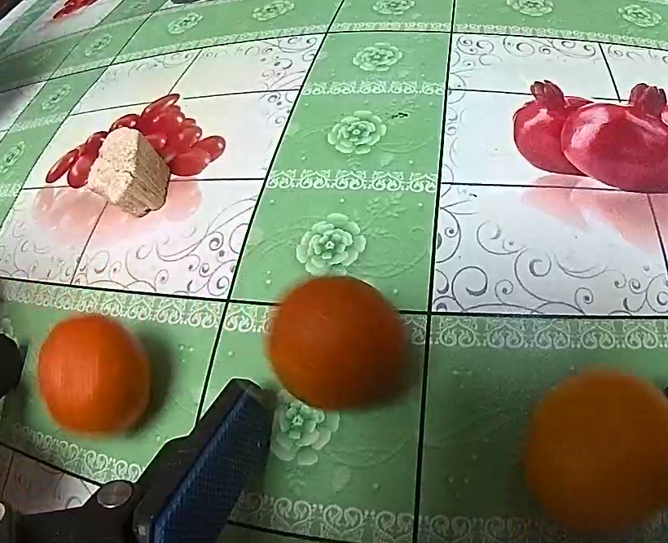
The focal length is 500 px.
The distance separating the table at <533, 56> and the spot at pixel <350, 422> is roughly 0.17 m.
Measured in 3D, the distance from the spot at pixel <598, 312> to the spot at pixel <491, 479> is 0.05 m.
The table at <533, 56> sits 0.19 m from the camera.
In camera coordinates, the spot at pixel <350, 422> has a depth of 0.12 m.
